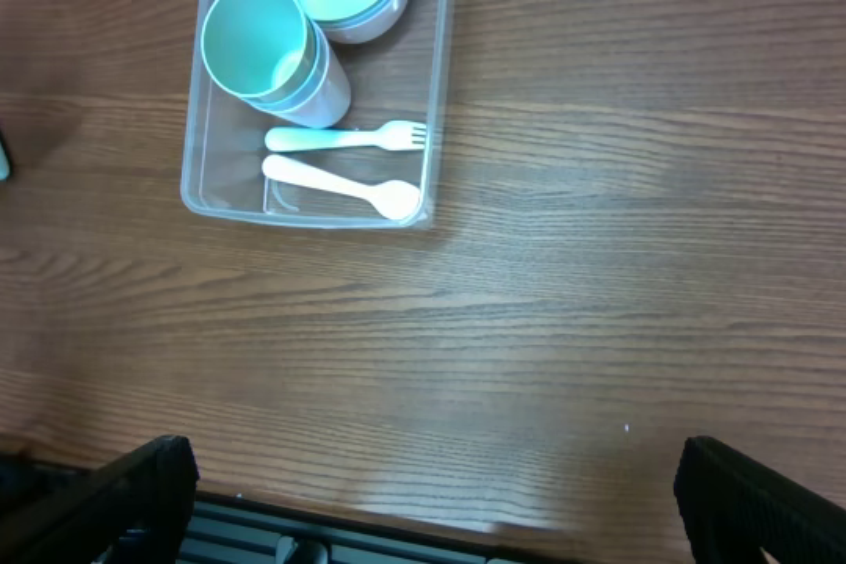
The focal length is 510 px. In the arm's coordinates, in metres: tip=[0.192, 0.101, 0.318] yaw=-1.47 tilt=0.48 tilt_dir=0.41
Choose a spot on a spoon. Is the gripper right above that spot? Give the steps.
Spoon: at (392, 196)
Going straight down, the gripper lands at: (493, 335)
Offset right in the picture ≈ -0.084 m
Offset up in the picture ≈ 0.115 m
Picture right, in the arm's axes = (cos(yaw), sin(yaw)) = (cos(-1.47), sin(-1.47)) = (0.101, -0.995)
Picture up, in the arm's axes = (-sin(yaw), cos(yaw)) = (0.995, 0.101)
Move = offset right * picture right + offset up * picture up = -0.084 * (0.101, -0.995) + 0.115 * (0.995, 0.101) = (0.106, 0.095) m
New position = tip + move = (0.192, 0.101) + (0.106, 0.095) = (0.298, 0.196) m
Distance to move = sqrt(0.106^2 + 0.095^2) = 0.142 m
Lined up (within 0.02 m)? 0.142 >= 0.02, so no
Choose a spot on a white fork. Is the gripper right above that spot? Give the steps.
White fork: at (398, 135)
Going straight down, the gripper lands at: (493, 335)
Offset right in the picture ≈ -0.079 m
Offset up in the picture ≈ 0.166 m
Picture right, in the arm's axes = (cos(yaw), sin(yaw)) = (cos(-1.47), sin(-1.47)) = (0.101, -0.995)
Picture up, in the arm's axes = (-sin(yaw), cos(yaw)) = (0.995, 0.101)
Move = offset right * picture right + offset up * picture up = -0.079 * (0.101, -0.995) + 0.166 * (0.995, 0.101) = (0.157, 0.095) m
New position = tip + move = (0.192, 0.101) + (0.157, 0.095) = (0.349, 0.196) m
Distance to move = sqrt(0.157^2 + 0.095^2) = 0.184 m
Lined up (within 0.02 m)? 0.184 >= 0.02, so no
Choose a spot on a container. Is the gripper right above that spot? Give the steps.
Container: at (395, 68)
Going straight down, the gripper lands at: (493, 335)
Offset right in the picture ≈ -0.086 m
Offset up in the picture ≈ 0.232 m
Picture right, in the arm's axes = (cos(yaw), sin(yaw)) = (cos(-1.47), sin(-1.47)) = (0.101, -0.995)
Picture up, in the arm's axes = (-sin(yaw), cos(yaw)) = (0.995, 0.101)
Move = offset right * picture right + offset up * picture up = -0.086 * (0.101, -0.995) + 0.232 * (0.995, 0.101) = (0.222, 0.109) m
New position = tip + move = (0.192, 0.101) + (0.222, 0.109) = (0.414, 0.210) m
Distance to move = sqrt(0.222^2 + 0.109^2) = 0.247 m
Lined up (within 0.02 m)? 0.247 >= 0.02, so no
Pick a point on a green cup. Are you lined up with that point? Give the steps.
Green cup: at (256, 39)
Going straight down, the gripper lands at: (493, 335)
Offset right in the picture ≈ -0.169 m
Offset up in the picture ≈ 0.217 m
Picture right, in the arm's axes = (cos(yaw), sin(yaw)) = (cos(-1.47), sin(-1.47)) = (0.101, -0.995)
Picture up, in the arm's axes = (-sin(yaw), cos(yaw)) = (0.995, 0.101)
Move = offset right * picture right + offset up * picture up = -0.169 * (0.101, -0.995) + 0.217 * (0.995, 0.101) = (0.199, 0.190) m
New position = tip + move = (0.192, 0.101) + (0.199, 0.190) = (0.391, 0.291) m
Distance to move = sqrt(0.199^2 + 0.190^2) = 0.275 m
Lined up (within 0.02 m)? 0.275 >= 0.02, so no
